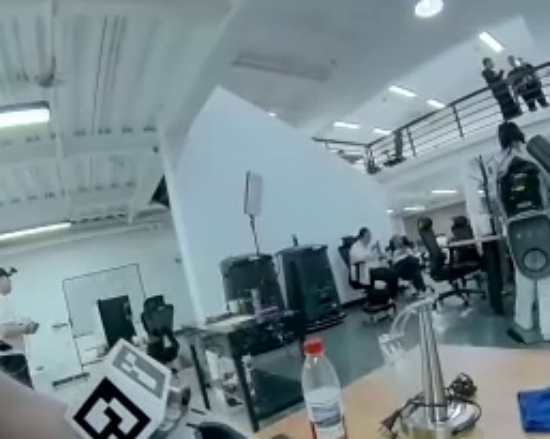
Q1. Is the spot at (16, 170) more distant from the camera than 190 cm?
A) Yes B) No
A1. A

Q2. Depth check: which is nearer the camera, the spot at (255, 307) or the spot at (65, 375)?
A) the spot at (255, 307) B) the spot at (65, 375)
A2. A

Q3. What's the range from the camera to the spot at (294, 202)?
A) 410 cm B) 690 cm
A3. A

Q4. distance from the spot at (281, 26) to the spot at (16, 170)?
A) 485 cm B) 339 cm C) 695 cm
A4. B

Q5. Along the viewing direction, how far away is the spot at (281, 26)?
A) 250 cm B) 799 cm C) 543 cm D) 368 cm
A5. D

